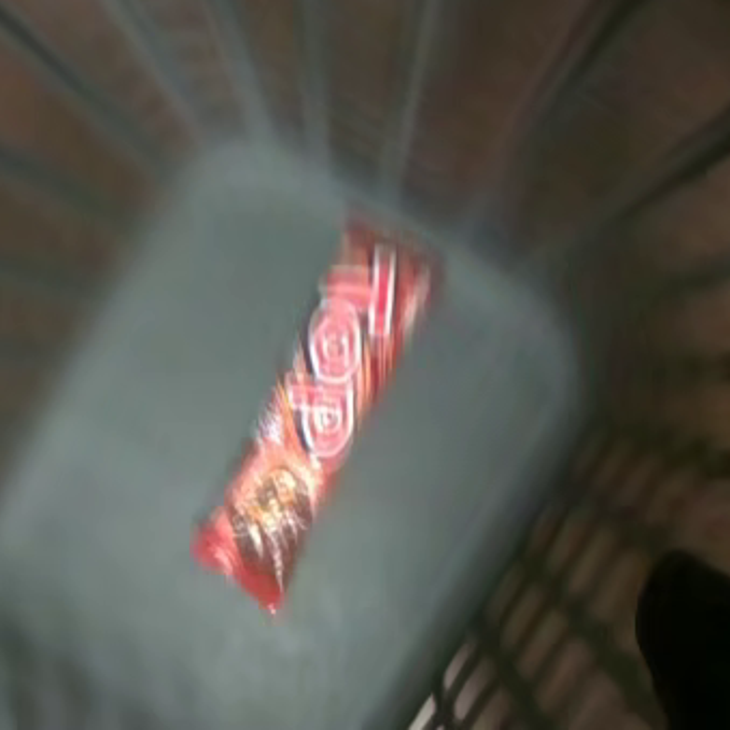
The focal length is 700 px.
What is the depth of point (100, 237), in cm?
30.0
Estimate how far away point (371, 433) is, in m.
0.341
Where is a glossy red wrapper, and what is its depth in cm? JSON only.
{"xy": [375, 285], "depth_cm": 33.9}
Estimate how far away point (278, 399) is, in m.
0.345
